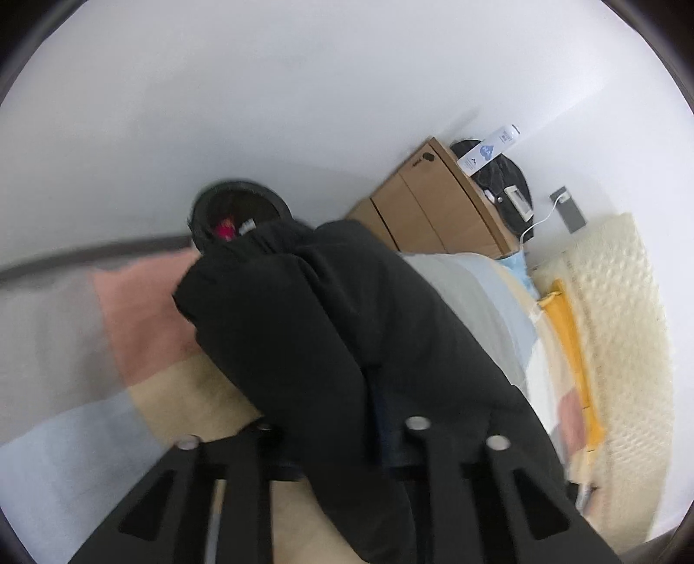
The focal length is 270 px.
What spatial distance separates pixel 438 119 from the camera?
23.27 inches

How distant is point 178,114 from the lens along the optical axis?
0.338 meters

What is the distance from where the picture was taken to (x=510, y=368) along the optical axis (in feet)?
1.021

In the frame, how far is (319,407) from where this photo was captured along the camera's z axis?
0.087 meters

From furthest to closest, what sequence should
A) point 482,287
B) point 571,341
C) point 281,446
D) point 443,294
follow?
1. point 571,341
2. point 482,287
3. point 443,294
4. point 281,446

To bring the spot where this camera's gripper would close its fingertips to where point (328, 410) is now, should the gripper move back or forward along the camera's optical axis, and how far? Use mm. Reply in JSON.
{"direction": "back", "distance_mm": 44}

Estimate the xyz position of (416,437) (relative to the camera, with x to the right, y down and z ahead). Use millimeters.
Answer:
(22, 41, 72)

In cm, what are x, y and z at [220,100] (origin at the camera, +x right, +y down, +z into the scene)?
(-23.4, -38.3, 35.8)

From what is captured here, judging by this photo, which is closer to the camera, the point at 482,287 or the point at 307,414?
the point at 307,414

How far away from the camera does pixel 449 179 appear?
64.6 centimetres

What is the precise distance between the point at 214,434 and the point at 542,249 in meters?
1.127

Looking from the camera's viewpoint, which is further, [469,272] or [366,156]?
[366,156]

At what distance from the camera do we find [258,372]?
0.094m

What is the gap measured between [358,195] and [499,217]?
463 mm

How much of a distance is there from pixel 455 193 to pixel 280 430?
0.733 metres

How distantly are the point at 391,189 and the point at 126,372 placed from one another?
0.848m

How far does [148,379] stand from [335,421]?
82 mm

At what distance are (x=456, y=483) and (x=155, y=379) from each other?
0.117 m

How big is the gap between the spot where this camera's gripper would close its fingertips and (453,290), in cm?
21.5

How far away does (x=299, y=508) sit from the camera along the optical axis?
3.67 inches

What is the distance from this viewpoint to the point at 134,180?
0.420 metres

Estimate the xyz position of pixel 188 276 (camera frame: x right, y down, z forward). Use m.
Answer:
(-0.069, -0.012, 0.105)

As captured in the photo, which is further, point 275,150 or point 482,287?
point 275,150

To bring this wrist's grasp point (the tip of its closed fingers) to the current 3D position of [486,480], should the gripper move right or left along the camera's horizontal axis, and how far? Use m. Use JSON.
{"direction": "right", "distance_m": 0.040}

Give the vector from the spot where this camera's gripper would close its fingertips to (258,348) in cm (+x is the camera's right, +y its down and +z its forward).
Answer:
(-3.1, -1.8, -3.5)

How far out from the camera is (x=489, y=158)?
57.5 cm

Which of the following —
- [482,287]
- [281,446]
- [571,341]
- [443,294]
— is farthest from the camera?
[571,341]
